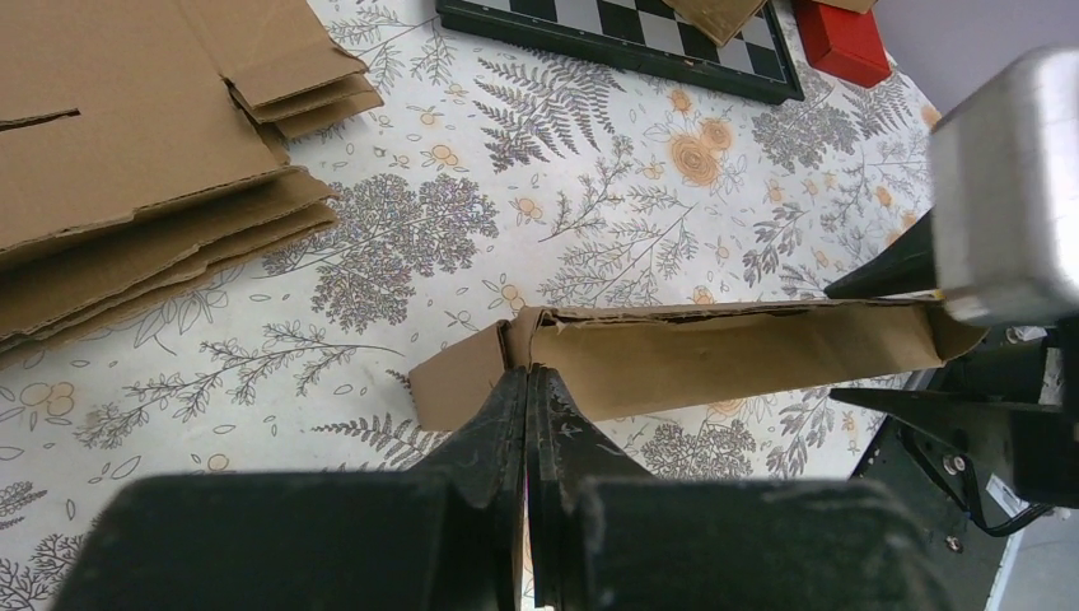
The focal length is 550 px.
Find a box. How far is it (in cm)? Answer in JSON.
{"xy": [841, 37], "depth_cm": 52.0}
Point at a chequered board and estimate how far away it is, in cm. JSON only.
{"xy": [751, 56], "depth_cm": 45.5}
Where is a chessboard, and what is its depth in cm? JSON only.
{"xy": [631, 35], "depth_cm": 40.5}
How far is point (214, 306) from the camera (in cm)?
25.0
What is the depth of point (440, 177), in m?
0.32
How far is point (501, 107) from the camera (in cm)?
35.8
